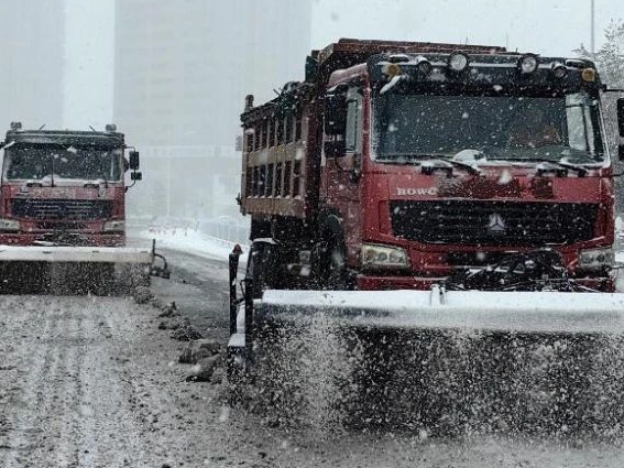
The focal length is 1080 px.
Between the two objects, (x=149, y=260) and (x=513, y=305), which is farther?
(x=149, y=260)

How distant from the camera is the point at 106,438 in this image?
6363 mm

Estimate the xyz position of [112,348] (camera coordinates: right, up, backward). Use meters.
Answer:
(-1.89, -1.09, -10.27)

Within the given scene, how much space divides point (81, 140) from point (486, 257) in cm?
1253

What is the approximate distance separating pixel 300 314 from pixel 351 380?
1.59ft

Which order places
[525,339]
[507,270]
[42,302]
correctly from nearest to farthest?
1. [525,339]
2. [507,270]
3. [42,302]

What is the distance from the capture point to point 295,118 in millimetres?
10486

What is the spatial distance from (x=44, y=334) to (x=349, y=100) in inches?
181

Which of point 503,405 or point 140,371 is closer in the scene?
point 503,405

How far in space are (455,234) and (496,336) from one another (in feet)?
5.60

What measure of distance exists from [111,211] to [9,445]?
13.0 m

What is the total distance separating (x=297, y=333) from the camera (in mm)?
6309

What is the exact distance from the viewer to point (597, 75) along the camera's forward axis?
8.57 metres

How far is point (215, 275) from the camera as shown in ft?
74.4

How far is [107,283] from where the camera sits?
1629 cm

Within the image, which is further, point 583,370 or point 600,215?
point 600,215

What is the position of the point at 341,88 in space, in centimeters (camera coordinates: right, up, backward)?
(24, 119, -885)

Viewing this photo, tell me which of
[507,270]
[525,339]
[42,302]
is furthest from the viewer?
[42,302]

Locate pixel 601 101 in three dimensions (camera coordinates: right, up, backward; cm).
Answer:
(234, 107, -876)

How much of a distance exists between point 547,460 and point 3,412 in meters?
3.47

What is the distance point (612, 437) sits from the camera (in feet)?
21.2

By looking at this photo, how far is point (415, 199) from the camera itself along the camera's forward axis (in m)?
7.83

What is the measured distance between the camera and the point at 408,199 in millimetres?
7835
